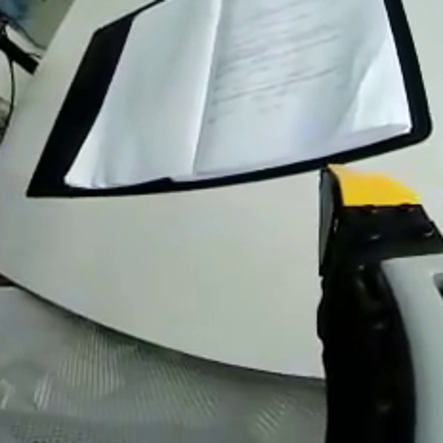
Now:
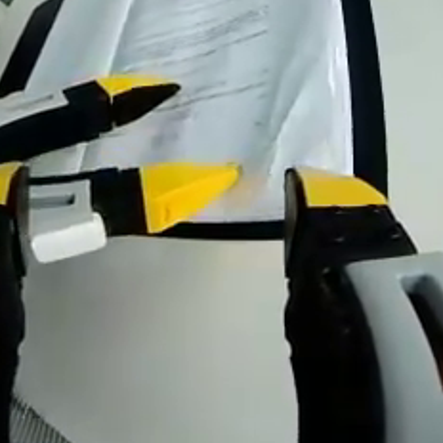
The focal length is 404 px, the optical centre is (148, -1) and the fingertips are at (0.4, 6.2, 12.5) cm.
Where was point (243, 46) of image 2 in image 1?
[321, 47]
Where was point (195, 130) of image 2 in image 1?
[292, 102]
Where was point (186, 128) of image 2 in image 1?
[285, 101]
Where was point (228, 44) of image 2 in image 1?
[309, 45]
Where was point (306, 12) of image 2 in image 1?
[365, 25]
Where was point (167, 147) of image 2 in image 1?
[274, 115]
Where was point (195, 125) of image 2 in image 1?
[292, 98]
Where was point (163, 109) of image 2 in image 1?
[266, 91]
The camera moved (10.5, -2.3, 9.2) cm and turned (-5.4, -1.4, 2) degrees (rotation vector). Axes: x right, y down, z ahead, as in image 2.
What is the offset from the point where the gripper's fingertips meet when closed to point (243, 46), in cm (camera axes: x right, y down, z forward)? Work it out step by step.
Same point in image 1: (321, 47)
Lens distortion: too large to triangulate
Depth ≈ 22.8 cm
Right of the camera = (x - centre x) * depth / focal length = (243 - 148) * 22.8 / 404 = 5.4 cm
Down from the camera = (y - centre y) * depth / focal length = (46 - (-1)) * 22.8 / 404 = 2.7 cm
From the fingertips = (right, down, depth) - fingertips = (5.4, 2.7, 22.8) - (0.4, 6.2, 12.5) = (5.0, -3.5, 10.3) cm
Is that point where the fingertips would close? no
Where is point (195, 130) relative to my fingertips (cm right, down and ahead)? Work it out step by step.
Same point in image 1: (292, 102)
Lens distortion: too large to triangulate
Depth ≈ 21.2 cm
Right of the camera ≈ 2.6 cm
Down from the camera ≈ 7.2 cm
From the fingertips = (right, down, depth) - fingertips = (2.6, 7.2, 21.2) - (0.4, 6.2, 12.5) = (2.2, 1.0, 8.7) cm
Is that point where the fingertips would close? no
